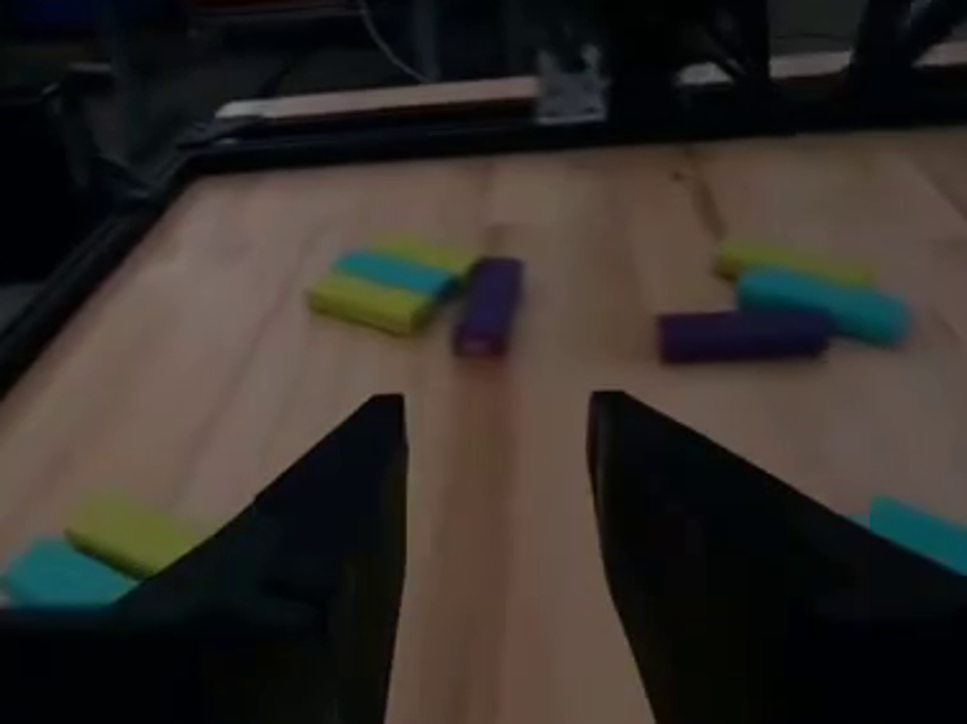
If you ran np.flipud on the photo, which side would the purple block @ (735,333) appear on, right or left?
right

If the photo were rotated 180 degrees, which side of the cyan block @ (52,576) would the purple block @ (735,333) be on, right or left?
left

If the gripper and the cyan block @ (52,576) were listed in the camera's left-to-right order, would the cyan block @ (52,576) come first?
yes

